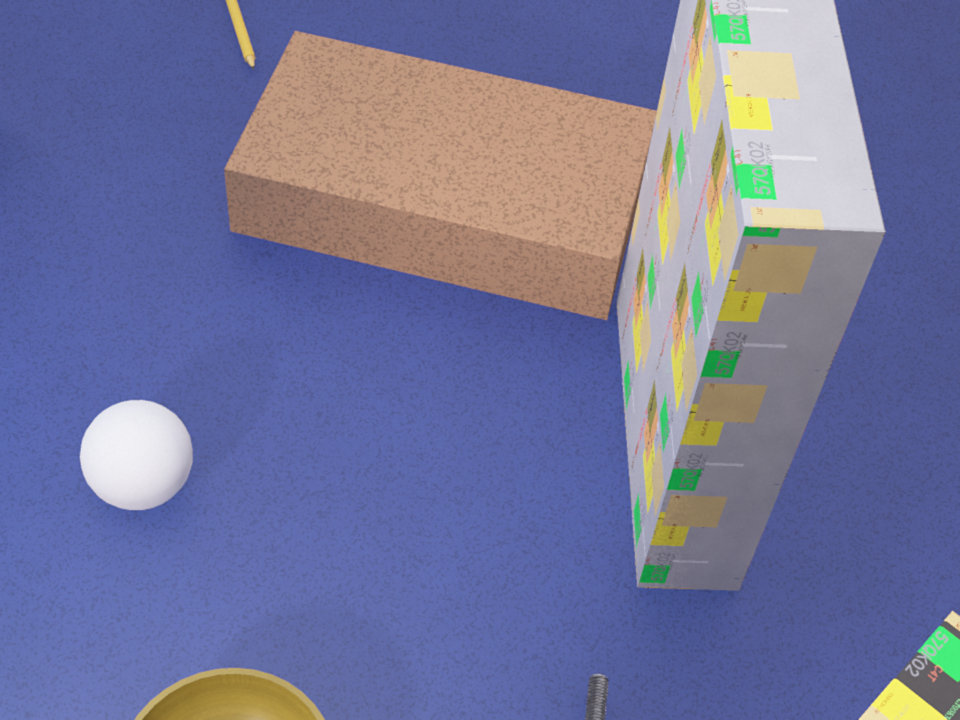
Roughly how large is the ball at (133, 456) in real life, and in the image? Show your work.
True size ≈ 5.5 cm
Edges: (97, 494), (175, 415)
Size in pixels = √((175 − 97)² + (494 − 415)²) = 111 px
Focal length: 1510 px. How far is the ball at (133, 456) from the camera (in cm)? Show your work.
Depth = focal length × true size / size in pixels = 1510 × 5.5 / 111 = 74.8 cm
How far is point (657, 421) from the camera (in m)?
0.741
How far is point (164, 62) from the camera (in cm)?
100.4
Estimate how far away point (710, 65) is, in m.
0.642
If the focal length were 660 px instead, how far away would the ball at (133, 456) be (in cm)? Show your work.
Depth = focal length × true size / size in pixels = 660 × 5.5 / 111 = 32.7 cm
